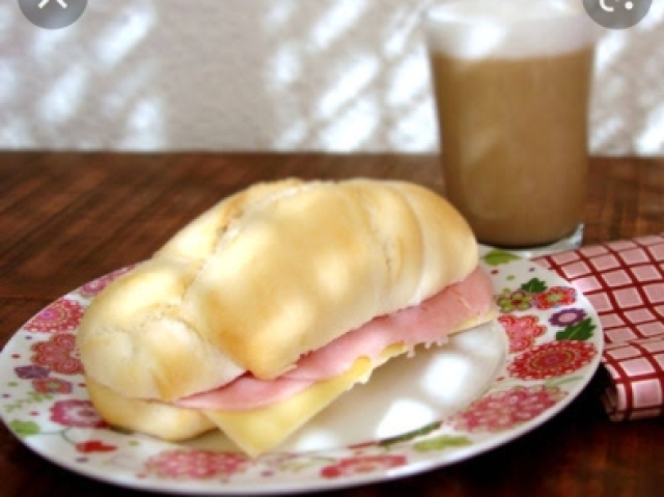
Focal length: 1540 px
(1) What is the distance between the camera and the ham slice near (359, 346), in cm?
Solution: 51.4 cm
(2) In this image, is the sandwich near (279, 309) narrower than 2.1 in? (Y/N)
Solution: N
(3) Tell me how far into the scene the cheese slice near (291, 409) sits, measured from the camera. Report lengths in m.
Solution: 0.478 m
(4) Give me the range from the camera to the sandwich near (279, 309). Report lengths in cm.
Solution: 49.3 cm
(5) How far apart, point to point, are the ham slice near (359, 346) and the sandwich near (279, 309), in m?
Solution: 0.035 m
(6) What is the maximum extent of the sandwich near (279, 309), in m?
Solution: 0.135 m
